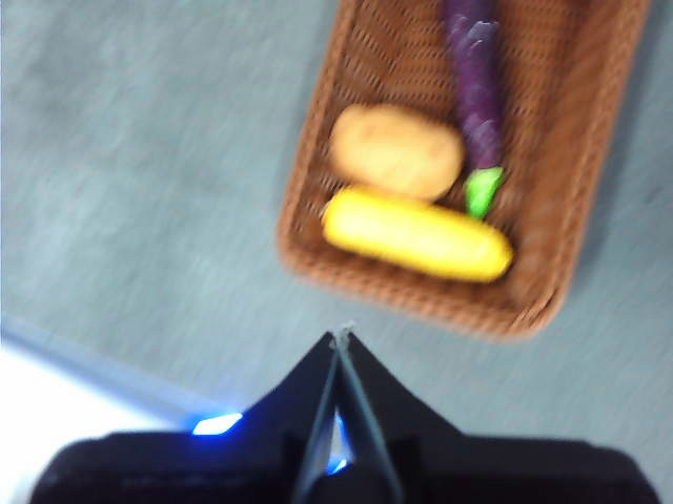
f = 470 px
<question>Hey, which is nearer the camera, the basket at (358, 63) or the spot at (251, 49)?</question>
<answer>the basket at (358, 63)</answer>
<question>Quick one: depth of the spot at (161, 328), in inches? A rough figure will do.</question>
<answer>~17 inches</answer>
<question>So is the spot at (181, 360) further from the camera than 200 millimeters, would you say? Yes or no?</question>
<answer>yes</answer>
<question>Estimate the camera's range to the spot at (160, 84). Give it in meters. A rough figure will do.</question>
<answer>~0.47 meters</answer>
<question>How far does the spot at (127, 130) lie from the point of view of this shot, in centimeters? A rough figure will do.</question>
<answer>~47 centimeters</answer>
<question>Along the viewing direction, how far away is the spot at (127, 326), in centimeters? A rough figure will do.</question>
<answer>~45 centimeters</answer>
